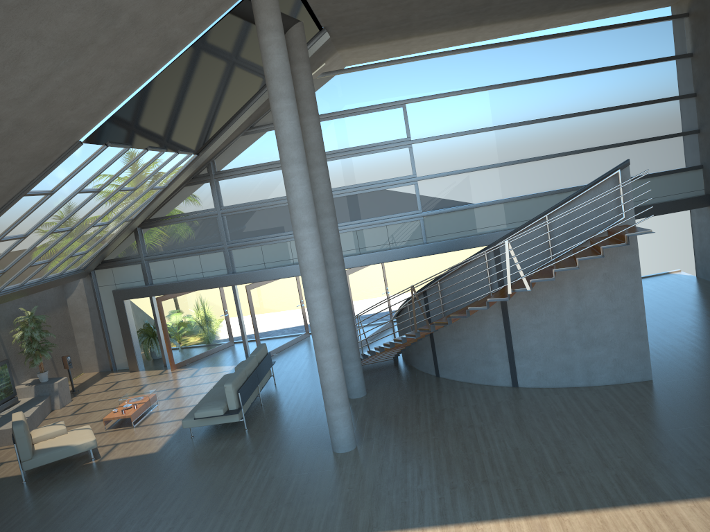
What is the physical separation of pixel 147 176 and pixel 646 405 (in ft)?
33.4

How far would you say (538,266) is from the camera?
33.6 ft

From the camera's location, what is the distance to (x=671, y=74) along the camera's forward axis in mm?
15182

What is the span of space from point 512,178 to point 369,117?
3793 millimetres

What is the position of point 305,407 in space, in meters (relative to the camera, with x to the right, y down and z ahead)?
(-0.94, 2.68, 11.60)

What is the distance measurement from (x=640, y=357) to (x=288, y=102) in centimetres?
693

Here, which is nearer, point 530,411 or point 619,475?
point 619,475

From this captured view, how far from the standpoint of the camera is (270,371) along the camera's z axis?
13.3m

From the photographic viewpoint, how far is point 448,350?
38.3 feet

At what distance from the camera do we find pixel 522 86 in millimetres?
14876

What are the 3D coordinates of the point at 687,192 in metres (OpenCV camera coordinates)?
(8.38, -1.86, 15.50)

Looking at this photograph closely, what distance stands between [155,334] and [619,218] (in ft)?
42.6

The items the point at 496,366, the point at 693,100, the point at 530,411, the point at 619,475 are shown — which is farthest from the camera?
the point at 693,100

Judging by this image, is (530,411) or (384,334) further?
(384,334)

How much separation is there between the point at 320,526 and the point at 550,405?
436cm

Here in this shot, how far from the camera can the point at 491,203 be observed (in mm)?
15085

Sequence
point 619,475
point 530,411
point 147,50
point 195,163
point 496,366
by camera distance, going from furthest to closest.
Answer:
1. point 195,163
2. point 496,366
3. point 530,411
4. point 147,50
5. point 619,475

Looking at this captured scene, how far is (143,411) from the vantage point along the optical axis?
1264 cm

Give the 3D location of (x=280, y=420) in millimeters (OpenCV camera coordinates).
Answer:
(-1351, 2808, 11142)

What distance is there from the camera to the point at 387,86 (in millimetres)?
14749

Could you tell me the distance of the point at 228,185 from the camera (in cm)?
1544

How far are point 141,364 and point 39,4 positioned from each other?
12.5 m

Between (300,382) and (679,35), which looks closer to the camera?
(300,382)
